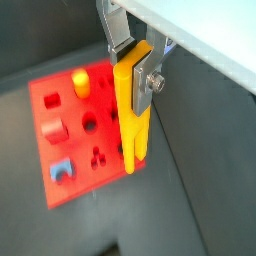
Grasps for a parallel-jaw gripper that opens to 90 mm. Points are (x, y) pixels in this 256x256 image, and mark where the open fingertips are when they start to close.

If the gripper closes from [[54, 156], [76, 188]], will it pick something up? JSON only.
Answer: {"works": true}

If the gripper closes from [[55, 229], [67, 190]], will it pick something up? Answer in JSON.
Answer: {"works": false, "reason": "misses"}

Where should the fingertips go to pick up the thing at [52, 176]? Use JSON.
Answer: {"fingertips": [[62, 157], [65, 182]]}

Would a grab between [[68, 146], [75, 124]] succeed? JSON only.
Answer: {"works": false, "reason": "slips"}

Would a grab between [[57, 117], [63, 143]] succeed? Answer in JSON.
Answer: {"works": true}

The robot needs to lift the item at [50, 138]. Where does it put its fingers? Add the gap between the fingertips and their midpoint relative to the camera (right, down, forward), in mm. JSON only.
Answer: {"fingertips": [[52, 117], [59, 148]], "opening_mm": 57, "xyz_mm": [-151, 7, 342]}

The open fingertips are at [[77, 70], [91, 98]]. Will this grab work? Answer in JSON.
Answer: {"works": true}

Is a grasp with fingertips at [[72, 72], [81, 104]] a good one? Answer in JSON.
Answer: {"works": true}

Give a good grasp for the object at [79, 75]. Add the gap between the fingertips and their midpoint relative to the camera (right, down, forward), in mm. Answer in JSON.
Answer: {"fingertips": [[70, 89], [93, 83]], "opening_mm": 57, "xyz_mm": [-104, -75, 377]}

